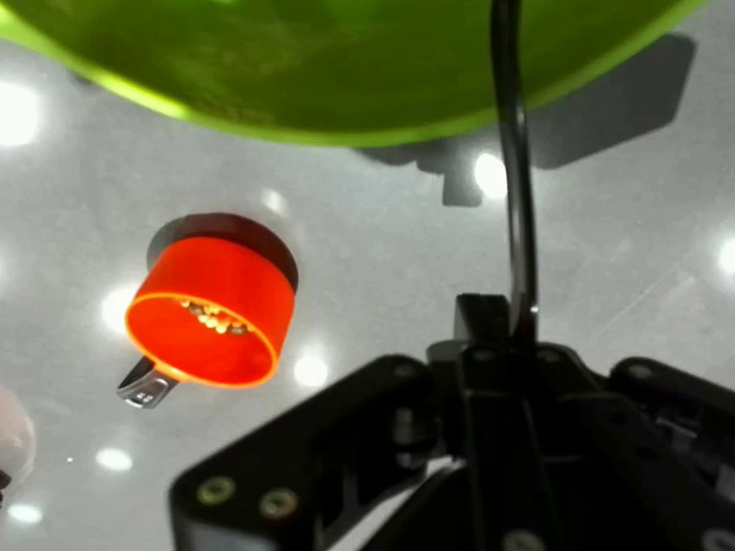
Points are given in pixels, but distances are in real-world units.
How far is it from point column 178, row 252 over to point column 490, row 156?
About 12.6 cm
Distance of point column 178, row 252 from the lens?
About 22.0 cm
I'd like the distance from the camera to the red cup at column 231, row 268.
About 21.2 cm
